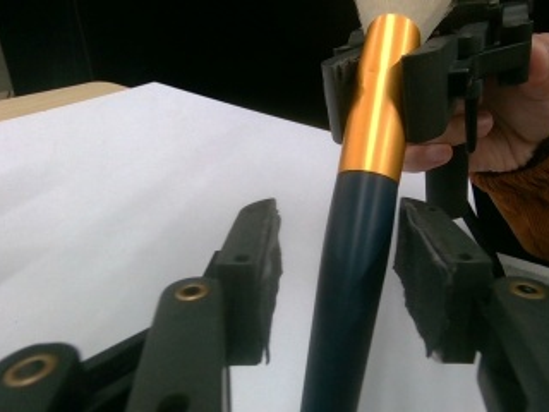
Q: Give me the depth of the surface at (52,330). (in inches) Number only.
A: 8
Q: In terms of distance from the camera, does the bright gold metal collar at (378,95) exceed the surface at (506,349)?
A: Yes.
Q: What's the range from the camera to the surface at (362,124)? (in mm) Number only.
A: 98
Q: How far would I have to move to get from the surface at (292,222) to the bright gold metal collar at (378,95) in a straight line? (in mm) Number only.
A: 234
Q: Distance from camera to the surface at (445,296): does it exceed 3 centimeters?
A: Yes.
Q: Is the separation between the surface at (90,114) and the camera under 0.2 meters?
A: No.
